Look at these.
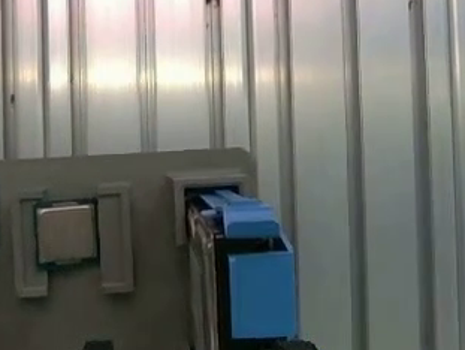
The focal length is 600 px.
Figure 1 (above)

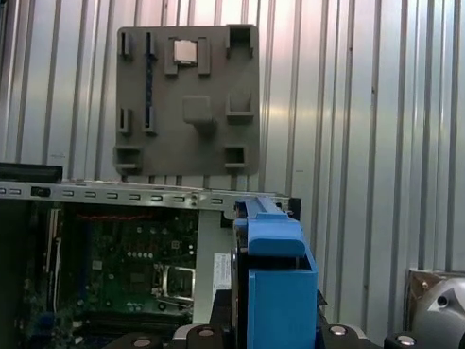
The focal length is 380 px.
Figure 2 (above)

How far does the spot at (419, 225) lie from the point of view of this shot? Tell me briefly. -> It's roughly 54.2 cm from the lens.
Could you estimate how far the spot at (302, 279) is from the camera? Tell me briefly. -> It's 11.3 cm away.
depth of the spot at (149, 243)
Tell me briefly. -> 52.8 cm or so.
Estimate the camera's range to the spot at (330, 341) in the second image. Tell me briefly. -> Looks like 10.6 cm.
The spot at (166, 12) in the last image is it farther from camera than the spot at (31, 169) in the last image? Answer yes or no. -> Yes
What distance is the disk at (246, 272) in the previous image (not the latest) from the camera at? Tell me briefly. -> Estimated at 18.7 cm.
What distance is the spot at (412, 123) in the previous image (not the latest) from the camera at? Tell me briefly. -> I'd estimate 36.2 cm.
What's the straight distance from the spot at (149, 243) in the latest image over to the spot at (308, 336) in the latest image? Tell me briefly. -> Roughly 44.0 cm.
